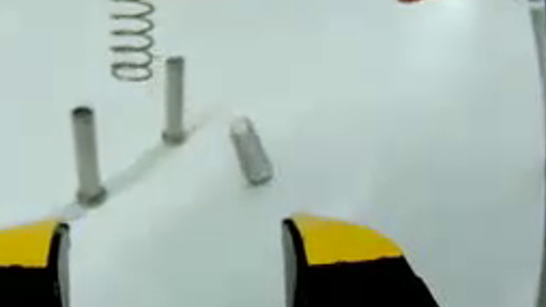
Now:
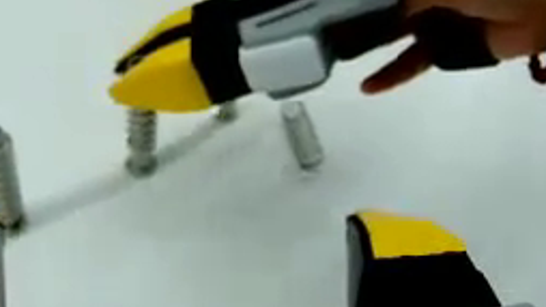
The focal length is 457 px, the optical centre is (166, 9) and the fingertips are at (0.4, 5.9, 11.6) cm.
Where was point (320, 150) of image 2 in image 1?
[269, 166]
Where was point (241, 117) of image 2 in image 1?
[189, 139]
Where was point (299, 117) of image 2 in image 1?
[247, 134]
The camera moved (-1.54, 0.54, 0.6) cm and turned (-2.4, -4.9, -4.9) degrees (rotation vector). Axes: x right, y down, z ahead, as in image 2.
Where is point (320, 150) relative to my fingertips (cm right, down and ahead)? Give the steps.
Match in image 1: (269, 166)
Lens distortion: too large to triangulate
Depth by eye: about 24.8 cm
Right of the camera: about 9.0 cm
Down from the camera: about 8.3 cm
Offset = (right, down, depth) - fingertips = (9.0, 8.3, 24.8) - (0.4, 5.9, 11.6) = (8.6, 2.4, 13.2) cm
Would the fingertips close on that exact spot? no
